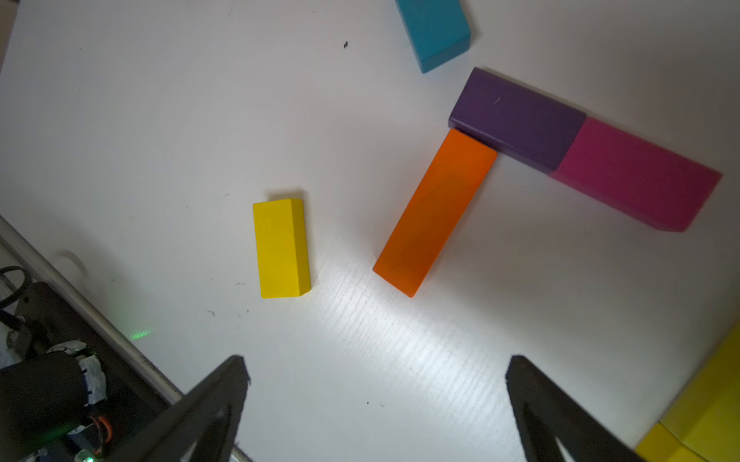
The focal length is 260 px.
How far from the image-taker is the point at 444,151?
143mm

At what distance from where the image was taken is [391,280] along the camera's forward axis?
0.153 metres

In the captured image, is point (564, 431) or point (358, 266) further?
point (358, 266)

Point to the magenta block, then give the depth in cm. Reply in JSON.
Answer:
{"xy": [636, 176], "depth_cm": 12.2}

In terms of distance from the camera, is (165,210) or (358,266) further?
(165,210)

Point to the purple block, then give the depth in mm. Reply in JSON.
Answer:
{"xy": [517, 124], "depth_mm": 134}

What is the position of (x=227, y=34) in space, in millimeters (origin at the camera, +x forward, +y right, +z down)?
(193, -106, -135)

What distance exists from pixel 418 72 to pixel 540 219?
10.9 cm

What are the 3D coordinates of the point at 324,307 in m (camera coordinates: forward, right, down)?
(0.175, -0.031, 0.049)

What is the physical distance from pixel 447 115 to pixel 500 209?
0.200 ft

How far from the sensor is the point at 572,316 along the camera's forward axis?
0.466 feet

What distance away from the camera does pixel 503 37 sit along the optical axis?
0.150 metres

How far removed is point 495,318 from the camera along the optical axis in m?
0.151

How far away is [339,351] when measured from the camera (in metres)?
0.173

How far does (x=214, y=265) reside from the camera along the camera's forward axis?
0.646ft

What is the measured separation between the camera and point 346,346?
17.2 centimetres

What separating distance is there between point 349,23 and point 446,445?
0.257m

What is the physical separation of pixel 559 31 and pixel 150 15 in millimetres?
298

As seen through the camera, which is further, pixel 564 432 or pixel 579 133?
pixel 579 133

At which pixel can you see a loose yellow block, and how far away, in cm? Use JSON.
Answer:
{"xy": [282, 247], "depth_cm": 17.0}

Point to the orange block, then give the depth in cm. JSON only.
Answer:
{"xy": [436, 212], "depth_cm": 14.6}
